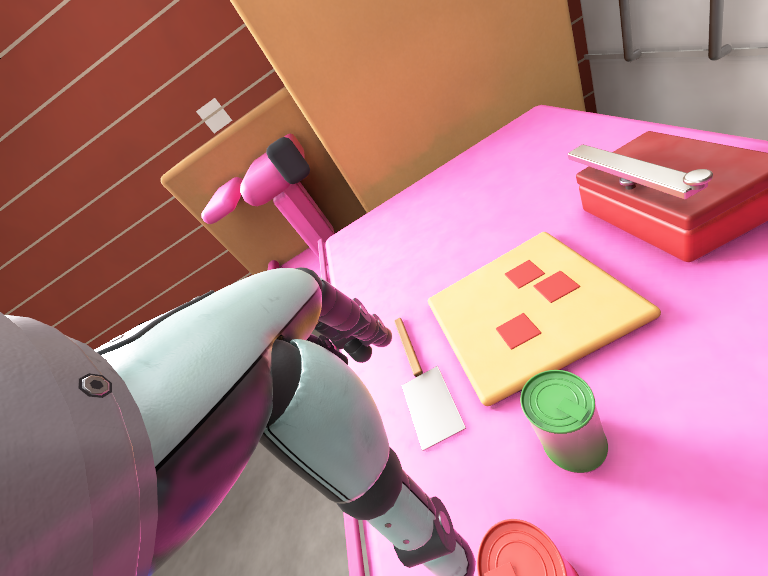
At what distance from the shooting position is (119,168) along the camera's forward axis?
6.394 ft

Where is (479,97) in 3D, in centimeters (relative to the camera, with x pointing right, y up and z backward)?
(33.6, 66.9, -120.7)

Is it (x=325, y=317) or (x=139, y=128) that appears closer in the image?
(x=325, y=317)

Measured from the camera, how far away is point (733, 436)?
1.095ft

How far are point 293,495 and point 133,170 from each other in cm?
194.4

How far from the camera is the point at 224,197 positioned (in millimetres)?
1279

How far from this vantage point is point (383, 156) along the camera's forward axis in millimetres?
1249

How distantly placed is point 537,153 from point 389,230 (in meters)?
0.435

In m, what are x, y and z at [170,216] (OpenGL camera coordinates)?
(-1.330, 0.445, -2.140)

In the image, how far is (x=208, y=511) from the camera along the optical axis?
62 millimetres

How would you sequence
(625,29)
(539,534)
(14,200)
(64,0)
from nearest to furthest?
(539,534) → (625,29) → (64,0) → (14,200)

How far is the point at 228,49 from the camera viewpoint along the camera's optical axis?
1.765 metres

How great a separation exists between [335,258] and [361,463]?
3.201 feet

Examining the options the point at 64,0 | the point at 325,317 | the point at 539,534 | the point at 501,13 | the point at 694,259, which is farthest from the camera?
the point at 64,0

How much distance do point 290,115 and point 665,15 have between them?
143.5 centimetres

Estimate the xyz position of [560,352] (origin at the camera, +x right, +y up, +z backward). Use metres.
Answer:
(0.237, -0.087, -0.462)

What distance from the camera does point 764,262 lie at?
43.0 cm

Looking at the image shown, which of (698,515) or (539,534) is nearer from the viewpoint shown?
(539,534)

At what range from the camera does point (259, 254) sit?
172.4 cm

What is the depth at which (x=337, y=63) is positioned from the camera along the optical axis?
3.515 ft

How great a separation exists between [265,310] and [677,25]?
1.808m

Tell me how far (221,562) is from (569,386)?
1721 mm

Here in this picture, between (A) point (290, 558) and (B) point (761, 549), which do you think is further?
(A) point (290, 558)
